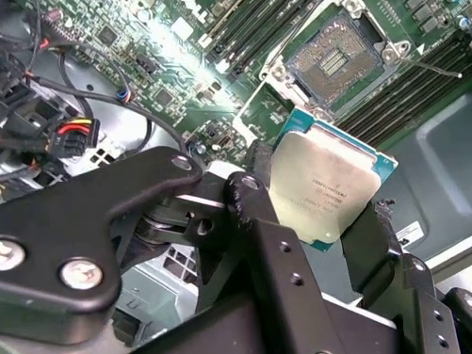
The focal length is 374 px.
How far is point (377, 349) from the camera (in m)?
0.08
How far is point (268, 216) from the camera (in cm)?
10.0
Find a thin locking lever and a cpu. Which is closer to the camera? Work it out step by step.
Thin locking lever: at (437, 70), depth ~ 28.9 cm
Cpu: at (329, 187), depth ~ 14.4 cm
Comparison: 14.4 < 28.9
Answer: cpu
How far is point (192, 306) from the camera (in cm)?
33.8
